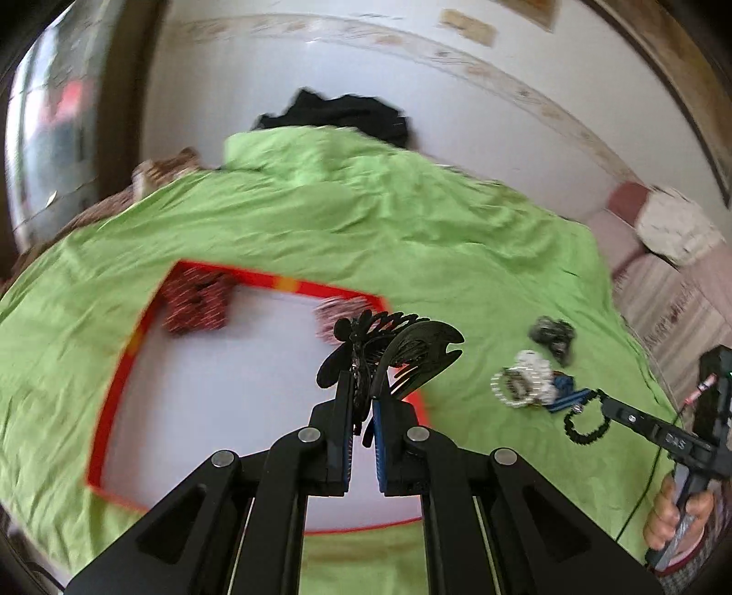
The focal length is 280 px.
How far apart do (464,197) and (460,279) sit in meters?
0.210

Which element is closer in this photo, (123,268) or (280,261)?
(123,268)

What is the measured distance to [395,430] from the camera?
0.268 feet

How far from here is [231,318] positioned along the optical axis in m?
0.277

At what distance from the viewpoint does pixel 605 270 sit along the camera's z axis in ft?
2.184

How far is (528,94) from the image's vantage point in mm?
617

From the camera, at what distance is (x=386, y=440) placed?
77 mm

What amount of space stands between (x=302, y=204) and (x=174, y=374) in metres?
0.382

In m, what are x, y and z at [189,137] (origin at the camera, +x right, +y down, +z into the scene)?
(-0.649, -0.625, 0.758)

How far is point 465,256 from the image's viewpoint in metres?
0.582

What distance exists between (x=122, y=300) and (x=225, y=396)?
0.578 feet

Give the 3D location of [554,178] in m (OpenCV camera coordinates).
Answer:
(0.703, -0.472, 0.786)

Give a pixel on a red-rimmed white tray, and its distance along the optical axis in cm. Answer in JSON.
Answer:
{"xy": [137, 330], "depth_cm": 19.4}

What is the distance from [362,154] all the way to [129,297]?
0.557 m

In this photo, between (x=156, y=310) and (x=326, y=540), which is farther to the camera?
(x=156, y=310)

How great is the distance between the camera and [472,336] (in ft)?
1.314

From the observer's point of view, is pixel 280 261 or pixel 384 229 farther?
pixel 384 229

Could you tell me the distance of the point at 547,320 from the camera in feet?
1.509
